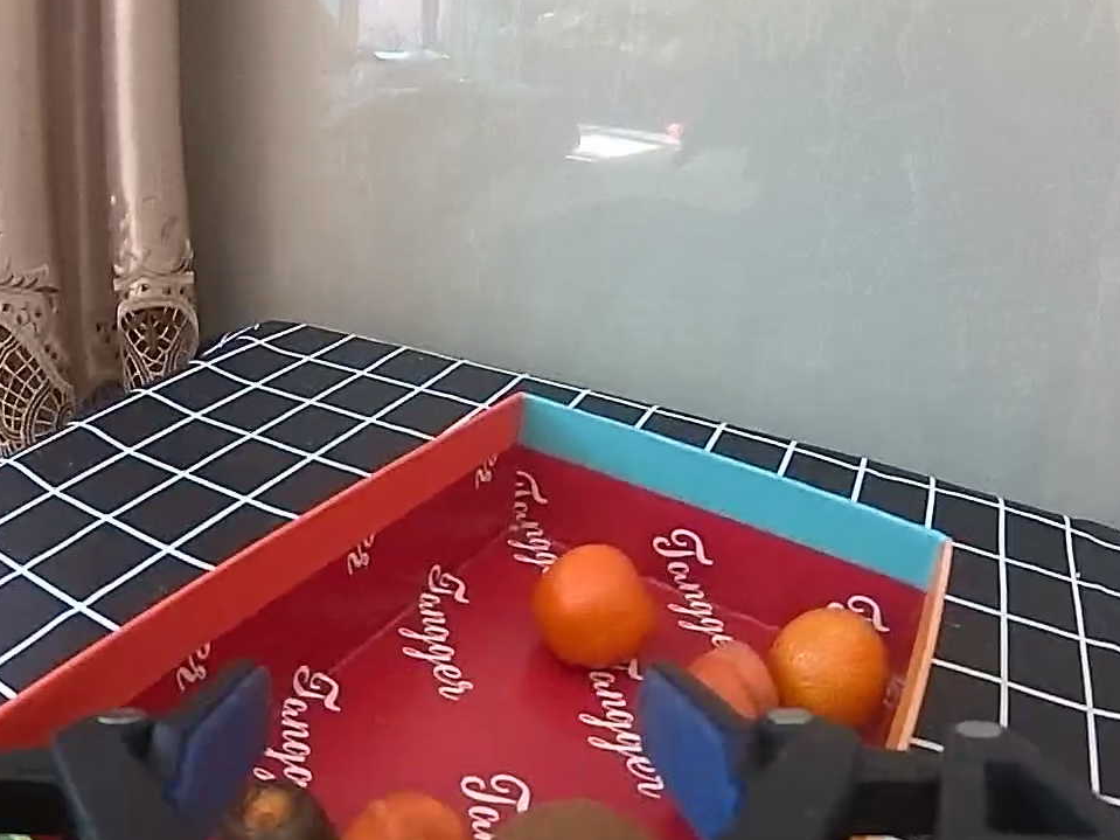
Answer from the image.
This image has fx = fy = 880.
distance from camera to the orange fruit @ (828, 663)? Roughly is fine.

23 cm

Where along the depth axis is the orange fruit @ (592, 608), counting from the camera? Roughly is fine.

26 cm

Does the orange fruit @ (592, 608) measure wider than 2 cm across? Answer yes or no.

Yes

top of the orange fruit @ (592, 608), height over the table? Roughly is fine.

4 cm

